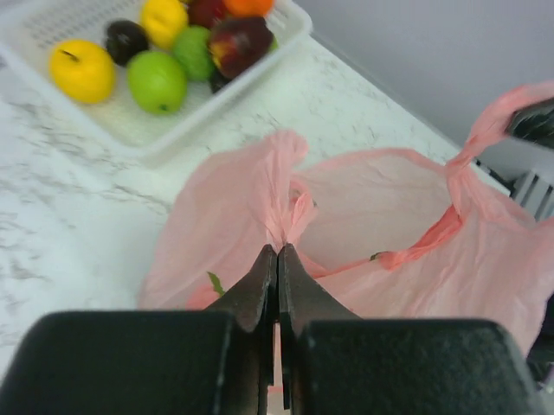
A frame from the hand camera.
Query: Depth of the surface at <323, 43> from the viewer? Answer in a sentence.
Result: Measured from the camera, the surface at <323, 43> is 68.1cm away.
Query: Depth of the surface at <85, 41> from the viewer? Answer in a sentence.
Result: Measured from the camera, the surface at <85, 41> is 44.2cm away.
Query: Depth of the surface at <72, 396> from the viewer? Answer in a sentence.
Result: Measured from the camera, the surface at <72, 396> is 2.9cm away.
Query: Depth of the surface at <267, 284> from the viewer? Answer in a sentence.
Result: Measured from the camera, the surface at <267, 284> is 9.9cm away.
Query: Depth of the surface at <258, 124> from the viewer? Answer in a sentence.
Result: Measured from the camera, the surface at <258, 124> is 53.1cm away.
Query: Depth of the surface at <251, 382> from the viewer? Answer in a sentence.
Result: Measured from the camera, the surface at <251, 382> is 5.6cm away.
